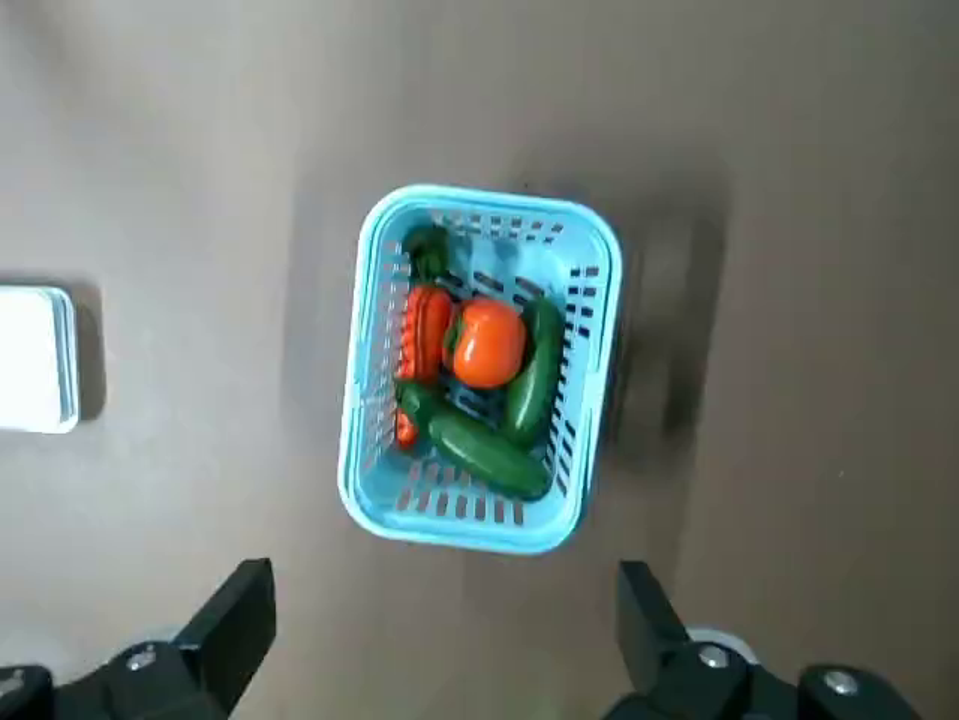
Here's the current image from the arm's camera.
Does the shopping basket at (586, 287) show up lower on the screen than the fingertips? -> Nope.
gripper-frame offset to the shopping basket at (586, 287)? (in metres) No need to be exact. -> 0.10 right; 0.08 up; 0.35 forward
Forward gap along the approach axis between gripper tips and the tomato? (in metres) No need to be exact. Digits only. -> 0.37
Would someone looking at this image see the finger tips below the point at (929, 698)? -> Nope.
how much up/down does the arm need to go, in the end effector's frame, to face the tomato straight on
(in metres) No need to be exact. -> 0.03 up
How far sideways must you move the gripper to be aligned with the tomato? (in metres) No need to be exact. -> 0.01 right
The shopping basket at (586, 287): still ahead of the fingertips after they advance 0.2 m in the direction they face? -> Yep.
